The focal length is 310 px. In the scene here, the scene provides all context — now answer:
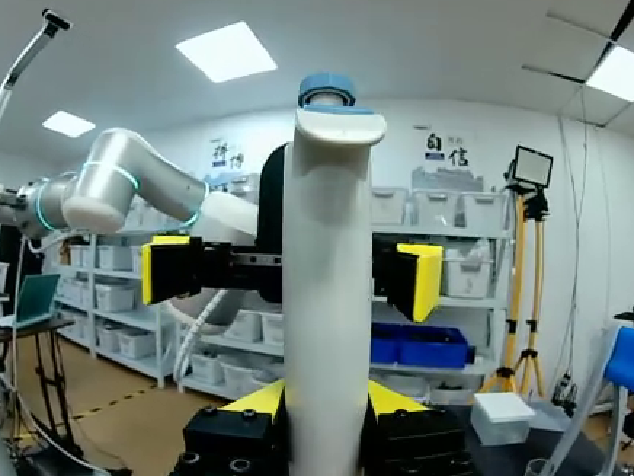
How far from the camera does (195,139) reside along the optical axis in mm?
3026

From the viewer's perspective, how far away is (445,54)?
178.6cm

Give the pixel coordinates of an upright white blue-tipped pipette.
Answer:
(324, 297)

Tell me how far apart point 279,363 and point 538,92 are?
3092 millimetres

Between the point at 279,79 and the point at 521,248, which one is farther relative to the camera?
the point at 279,79

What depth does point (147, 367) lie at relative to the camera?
227.1cm

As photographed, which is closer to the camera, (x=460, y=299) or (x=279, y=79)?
(x=460, y=299)

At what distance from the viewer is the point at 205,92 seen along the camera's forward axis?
2.52 metres

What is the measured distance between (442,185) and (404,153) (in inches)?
16.00

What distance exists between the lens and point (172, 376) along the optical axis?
2415 mm

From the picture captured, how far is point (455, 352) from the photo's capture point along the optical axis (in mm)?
1553

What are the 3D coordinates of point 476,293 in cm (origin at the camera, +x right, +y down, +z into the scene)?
(93.2, 30.6, 160.5)

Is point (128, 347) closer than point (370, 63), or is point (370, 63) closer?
point (370, 63)

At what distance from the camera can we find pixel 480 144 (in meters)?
2.24

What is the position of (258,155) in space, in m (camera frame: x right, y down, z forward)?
(-0.548, -0.780, 2.768)

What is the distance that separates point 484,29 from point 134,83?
2809 millimetres

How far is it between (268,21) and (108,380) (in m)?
3.08

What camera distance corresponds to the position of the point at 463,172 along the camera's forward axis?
2248mm
